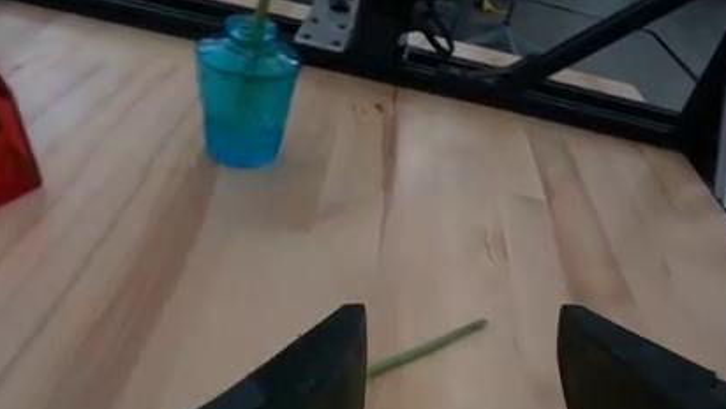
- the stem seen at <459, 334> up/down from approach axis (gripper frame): down: 0.115 m
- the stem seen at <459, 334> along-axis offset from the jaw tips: 0.203 m
